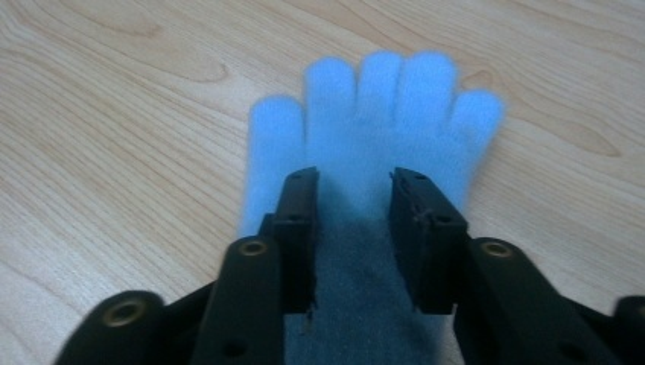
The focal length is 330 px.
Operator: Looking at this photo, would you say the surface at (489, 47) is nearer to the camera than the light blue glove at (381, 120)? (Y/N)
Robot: N
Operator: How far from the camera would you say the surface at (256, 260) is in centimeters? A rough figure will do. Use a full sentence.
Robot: The distance between the lens and the surface at (256, 260) is 7 centimeters.
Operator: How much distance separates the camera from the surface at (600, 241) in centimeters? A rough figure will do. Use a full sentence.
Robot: The surface at (600, 241) appears at a camera distance of 11 centimeters.
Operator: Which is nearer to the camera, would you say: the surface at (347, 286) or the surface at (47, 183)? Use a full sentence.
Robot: In the comparison between the surface at (347, 286) and the surface at (47, 183), the closer to the camera is the surface at (347, 286).
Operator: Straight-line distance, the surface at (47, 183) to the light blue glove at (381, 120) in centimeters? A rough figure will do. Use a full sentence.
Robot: In the real scene, the surface at (47, 183) and the light blue glove at (381, 120) are separated by 12 centimeters, point to point.
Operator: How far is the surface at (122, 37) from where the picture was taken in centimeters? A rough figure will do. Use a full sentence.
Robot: In this image, the depth of the surface at (122, 37) is roughly 15 centimeters.
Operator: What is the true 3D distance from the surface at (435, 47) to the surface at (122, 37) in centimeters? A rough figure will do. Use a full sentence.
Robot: From the surface at (435, 47) to the surface at (122, 37) it is 14 centimeters.
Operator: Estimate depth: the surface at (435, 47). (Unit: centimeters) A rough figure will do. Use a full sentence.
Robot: The distance from the camera to the surface at (435, 47) comes out to 15 centimeters.
